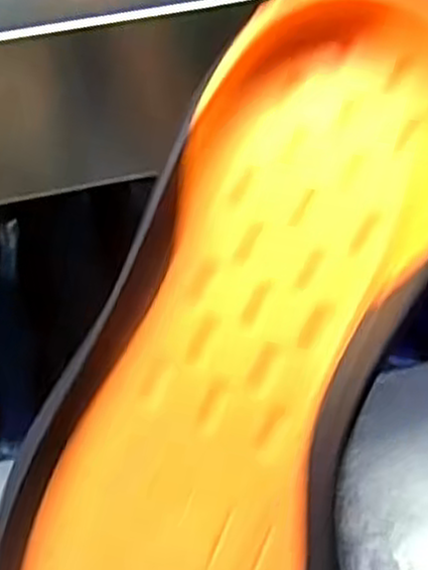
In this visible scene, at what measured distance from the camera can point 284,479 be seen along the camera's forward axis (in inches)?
9.87

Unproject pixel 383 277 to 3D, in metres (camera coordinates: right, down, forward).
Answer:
(0.057, -0.002, 0.256)

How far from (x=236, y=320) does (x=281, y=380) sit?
1.00 inches

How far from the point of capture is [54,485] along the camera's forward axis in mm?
257

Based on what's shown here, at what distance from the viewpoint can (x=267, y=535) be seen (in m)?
0.25

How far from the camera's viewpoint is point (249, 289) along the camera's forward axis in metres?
0.26

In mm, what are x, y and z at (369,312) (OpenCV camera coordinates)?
(52, 10, 254)

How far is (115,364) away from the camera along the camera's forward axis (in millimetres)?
260

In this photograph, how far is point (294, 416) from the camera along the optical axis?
25.3 cm

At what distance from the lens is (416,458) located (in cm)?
64.5

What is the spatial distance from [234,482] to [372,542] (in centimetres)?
39.8

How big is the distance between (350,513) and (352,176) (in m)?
0.43

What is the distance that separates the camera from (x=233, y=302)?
0.26 m

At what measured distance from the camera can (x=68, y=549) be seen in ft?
0.83

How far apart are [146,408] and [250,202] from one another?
0.265 ft

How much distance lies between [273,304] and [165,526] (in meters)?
0.09

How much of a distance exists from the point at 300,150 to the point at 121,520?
144 millimetres

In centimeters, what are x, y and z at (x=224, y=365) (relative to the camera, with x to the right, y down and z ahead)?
(0.3, 2.8, 25.8)
